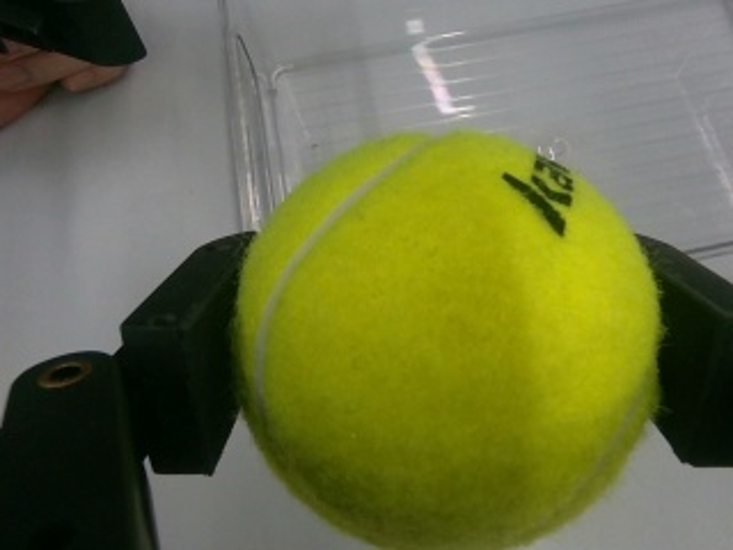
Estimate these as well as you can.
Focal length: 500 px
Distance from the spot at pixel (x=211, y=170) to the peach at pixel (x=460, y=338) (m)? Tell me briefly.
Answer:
There isn't a peach in this view.
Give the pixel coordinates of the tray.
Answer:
(x=596, y=113)
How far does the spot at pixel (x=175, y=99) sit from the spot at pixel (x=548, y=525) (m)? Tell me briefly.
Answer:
From the spot at pixel (x=548, y=525) to the spot at pixel (x=175, y=99) it is 0.258 m.
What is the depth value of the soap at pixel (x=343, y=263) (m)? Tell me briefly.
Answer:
No soap in view, so I can't say.
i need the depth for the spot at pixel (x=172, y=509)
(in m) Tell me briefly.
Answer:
The camera sees the spot at pixel (x=172, y=509) at a depth of 0.200 m.
